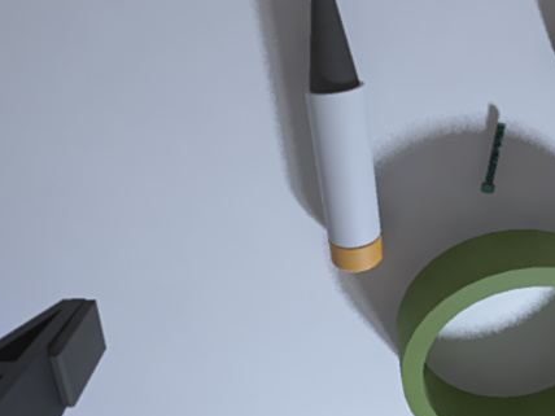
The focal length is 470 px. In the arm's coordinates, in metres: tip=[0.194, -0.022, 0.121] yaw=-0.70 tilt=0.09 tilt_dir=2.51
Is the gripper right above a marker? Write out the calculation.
Marker: at (340, 134)
Spot straight below the gripper: (361, 183)
Error right in the picture ≈ -0.006 m
Error up in the picture ≈ 0.017 m
Picture right, in the arm's axes = (cos(yaw), sin(yaw)) = (cos(-0.70), sin(-0.70)) = (0.765, -0.644)
Picture up, in the arm's axes = (-sin(yaw), cos(yaw)) = (0.644, 0.765)
Move = error right · picture right + error up · picture up = -0.006 · (0.765, -0.644) + 0.017 · (0.644, 0.765) = (0.006, 0.017) m
Target = tip + move = (0.194, -0.022) + (0.006, 0.017) = (0.200, -0.005) m
Distance to move = √(0.006² + 0.017²) = 0.018 m
Lined up (within 0.02 m)? 0.018 < 0.02, so yes
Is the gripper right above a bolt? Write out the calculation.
Bolt: at (493, 161)
Spot straight below the gripper: (361, 183)
Error right in the picture ≈ 0.046 m
Error up in the picture ≈ 0.003 m
Picture right, in the arm's axes = (cos(yaw), sin(yaw)) = (cos(-0.70), sin(-0.70)) = (0.765, -0.644)
Picture up, in the arm's axes = (-sin(yaw), cos(yaw)) = (0.644, 0.765)
Move = error right · picture right + error up · picture up = 0.046 · (0.765, -0.644) + 0.003 · (0.644, 0.765) = (0.037, -0.027) m
Target = tip + move = (0.194, -0.022) + (0.037, -0.027) = (0.231, -0.049) m
Distance to move = √(0.037² + (-0.027)²) = 0.046 m
Lined up (within 0.02 m)? 0.046 ≥ 0.02, so no
